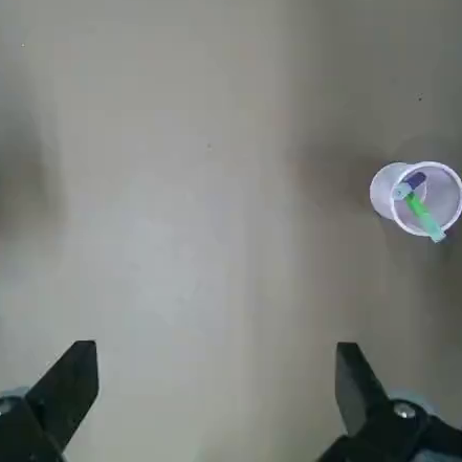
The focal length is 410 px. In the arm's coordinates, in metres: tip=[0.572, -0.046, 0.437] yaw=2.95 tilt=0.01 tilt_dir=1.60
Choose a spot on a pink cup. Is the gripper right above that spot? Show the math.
Pink cup: at (417, 197)
Spot straight below the gripper: (239, 208)
Offset right in the picture ≈ 0.230 m
Offset up in the picture ≈ 0.022 m
Picture right, in the arm's axes = (cos(yaw), sin(yaw)) = (cos(2.95), sin(2.95)) = (-0.982, 0.190)
Picture up, in the arm's axes = (-sin(yaw), cos(yaw)) = (-0.190, -0.982)
Move = offset right × picture right + offset up × picture up = 0.230 × (-0.982, 0.190) + 0.022 × (-0.190, -0.982) = (-0.230, 0.022) m
Goal = tip + move = (0.572, -0.046) + (-0.230, 0.022) = (0.342, -0.024) m
Length of the move = √((-0.230)² + 0.022²) = 0.231 m
Lined up (within 0.02 m)? 0.231 ≥ 0.02, so no
